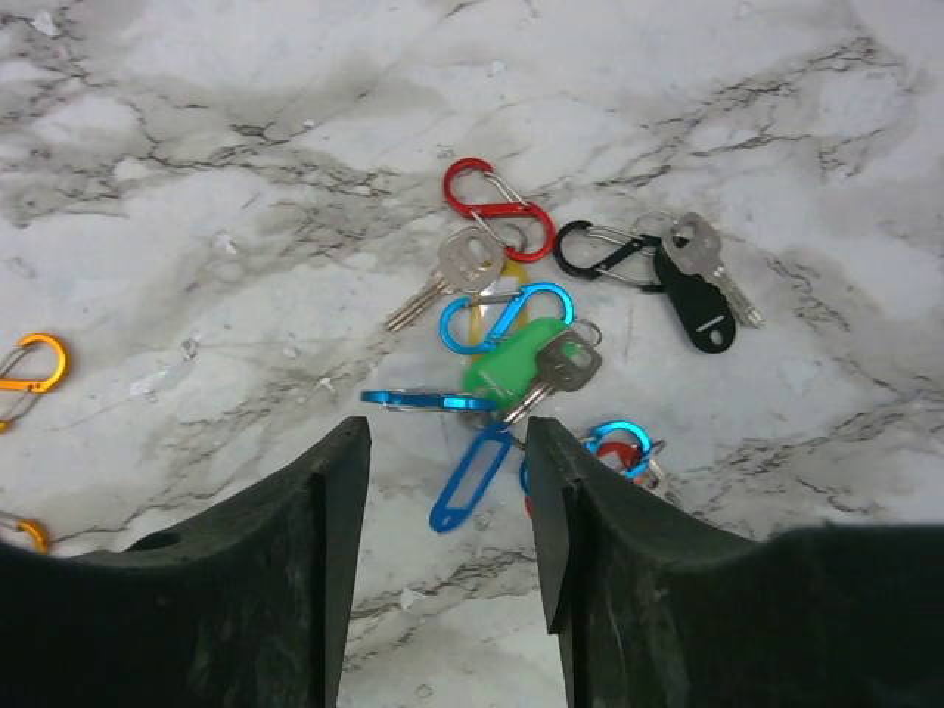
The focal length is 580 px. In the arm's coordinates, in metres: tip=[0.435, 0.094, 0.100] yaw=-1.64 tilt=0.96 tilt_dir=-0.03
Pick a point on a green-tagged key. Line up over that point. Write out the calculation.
Green-tagged key: pixel (516, 362)
Spot straight below the gripper: (465, 419)
Error right in the picture: about 0.020 m
Error up in the picture: about 0.021 m
Picture right, in the arm's axes = (cos(yaw), sin(yaw)) = (cos(-1.64), sin(-1.64)) = (-0.069, -0.998)
Picture up, in the arm's axes = (-sin(yaw), cos(yaw)) = (0.998, -0.069)
Move = error right * picture right + error up * picture up = 0.020 * (-0.069, -0.998) + 0.021 * (0.998, -0.069) = (0.020, -0.021) m
New position = tip + move = (0.435, 0.094) + (0.020, -0.021) = (0.455, 0.073) m
Length of the move = sqrt(0.020^2 + (-0.021)^2) = 0.029 m
Lined up to begin with (within 0.02 m)? 0.029 >= 0.02, so no
